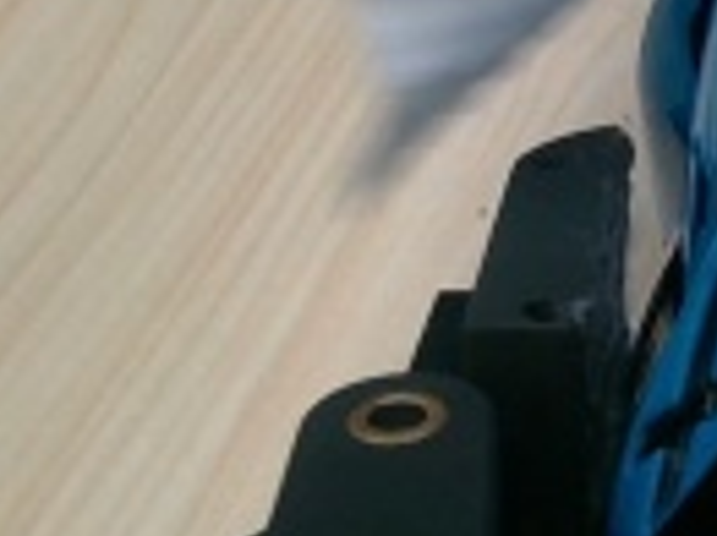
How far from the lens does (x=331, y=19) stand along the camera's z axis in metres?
0.265

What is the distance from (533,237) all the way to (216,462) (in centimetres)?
14.7

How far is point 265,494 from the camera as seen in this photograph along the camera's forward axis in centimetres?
21.7

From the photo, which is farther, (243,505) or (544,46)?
(544,46)

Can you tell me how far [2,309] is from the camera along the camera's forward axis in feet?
0.850

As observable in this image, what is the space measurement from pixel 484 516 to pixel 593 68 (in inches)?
7.09

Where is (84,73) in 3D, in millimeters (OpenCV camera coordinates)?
(-59, -44, 284)

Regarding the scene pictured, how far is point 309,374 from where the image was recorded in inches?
8.84

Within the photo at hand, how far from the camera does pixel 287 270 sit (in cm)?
23.7

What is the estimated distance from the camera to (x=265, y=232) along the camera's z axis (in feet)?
0.800

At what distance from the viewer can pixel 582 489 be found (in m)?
0.076

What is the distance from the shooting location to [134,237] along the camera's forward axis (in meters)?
0.255

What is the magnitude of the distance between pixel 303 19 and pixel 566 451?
8.04 inches

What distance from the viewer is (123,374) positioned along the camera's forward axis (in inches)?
9.45

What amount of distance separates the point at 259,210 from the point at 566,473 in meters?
0.175

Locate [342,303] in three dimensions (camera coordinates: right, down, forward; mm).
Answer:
(-2, 6, 229)

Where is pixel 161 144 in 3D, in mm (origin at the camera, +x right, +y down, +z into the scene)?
(-39, -26, 265)

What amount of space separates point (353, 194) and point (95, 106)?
7.0 centimetres

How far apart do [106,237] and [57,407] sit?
36mm
